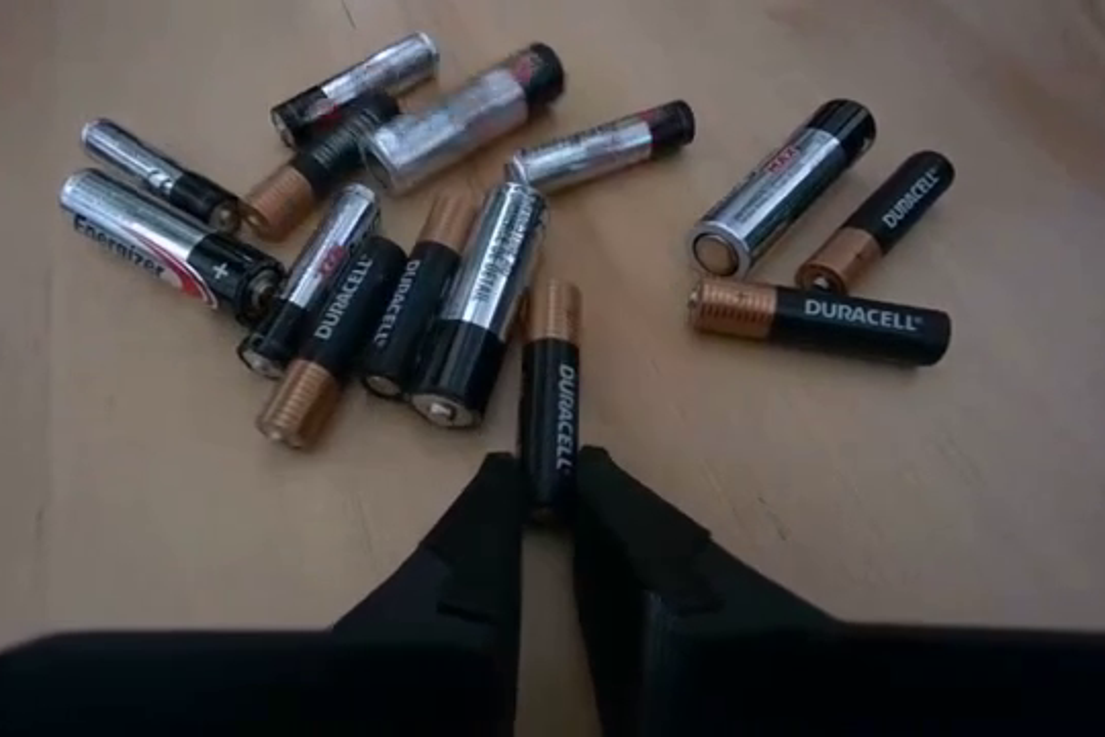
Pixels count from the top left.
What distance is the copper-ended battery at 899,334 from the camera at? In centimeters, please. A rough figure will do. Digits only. 11
